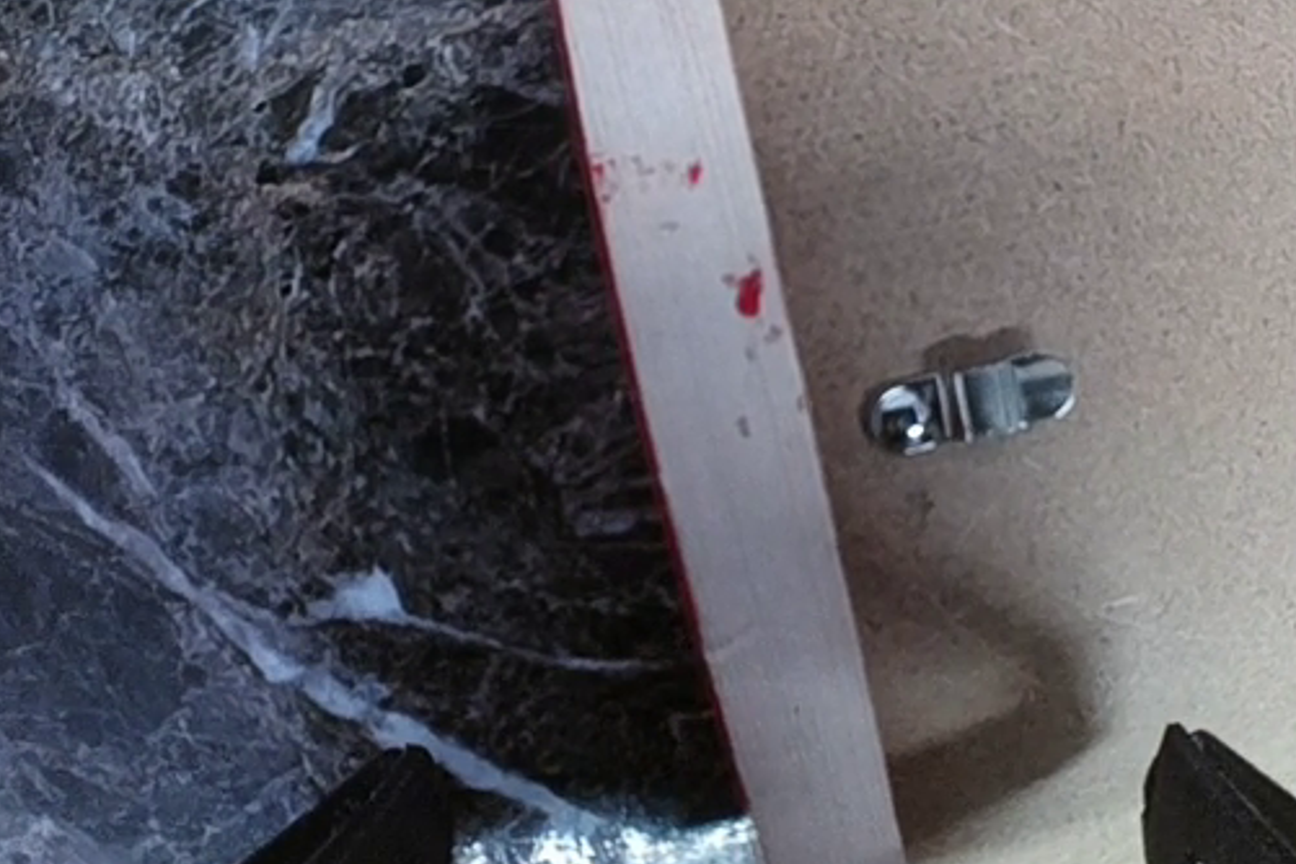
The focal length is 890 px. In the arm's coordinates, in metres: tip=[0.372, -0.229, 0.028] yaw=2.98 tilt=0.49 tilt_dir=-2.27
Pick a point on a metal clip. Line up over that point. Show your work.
Metal clip: at (976, 404)
Going straight down, the gripper lands at: (800, 802)
Offset right in the image ~ 0.020 m
Offset up in the image ~ 0.046 m
Image right, in the arm's axes = (cos(yaw), sin(yaw)) = (cos(2.98), sin(2.98)) = (-0.987, 0.161)
Image up, in the arm's axes = (-sin(yaw), cos(yaw)) = (-0.161, -0.987)
Move = offset right * image right + offset up * image up = 0.020 * (-0.987, 0.161) + 0.046 * (-0.161, -0.987) = (-0.027, -0.042) m
Goal = tip + move = (0.372, -0.229) + (-0.027, -0.042) = (0.345, -0.271) m
Distance to move = sqrt((-0.027)**2 + (-0.042)**2) = 0.050 m
Lined up before the move (within 0.02 m)? 0.050 >= 0.02, so no
